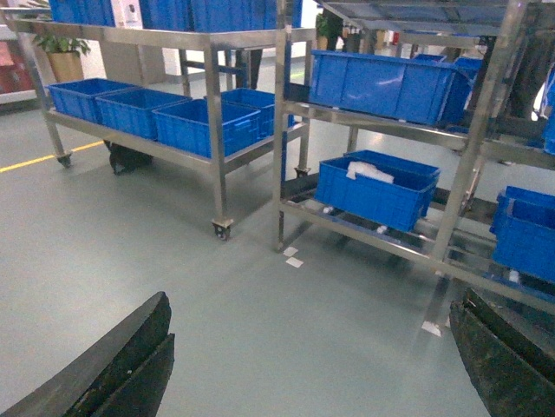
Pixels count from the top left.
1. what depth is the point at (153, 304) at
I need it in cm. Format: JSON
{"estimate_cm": 9.1}
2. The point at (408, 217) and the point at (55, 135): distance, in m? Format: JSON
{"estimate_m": 2.265}
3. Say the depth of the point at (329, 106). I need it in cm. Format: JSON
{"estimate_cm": 125.5}
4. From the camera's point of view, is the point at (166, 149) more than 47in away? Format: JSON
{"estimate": true}
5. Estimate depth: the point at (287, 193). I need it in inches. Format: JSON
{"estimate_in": 60.5}
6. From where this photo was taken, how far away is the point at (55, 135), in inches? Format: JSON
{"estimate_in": 89.7}
